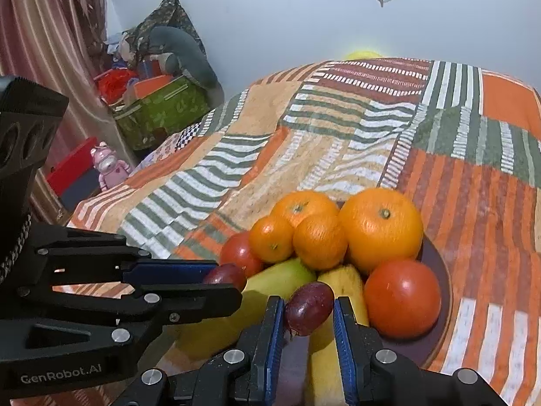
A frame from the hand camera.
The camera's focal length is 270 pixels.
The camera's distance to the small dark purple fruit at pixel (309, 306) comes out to 111 mm.
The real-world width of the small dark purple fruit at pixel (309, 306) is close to 18 mm.
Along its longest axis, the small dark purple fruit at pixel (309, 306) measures 25 mm.
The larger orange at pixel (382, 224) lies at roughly 177 mm from the camera.
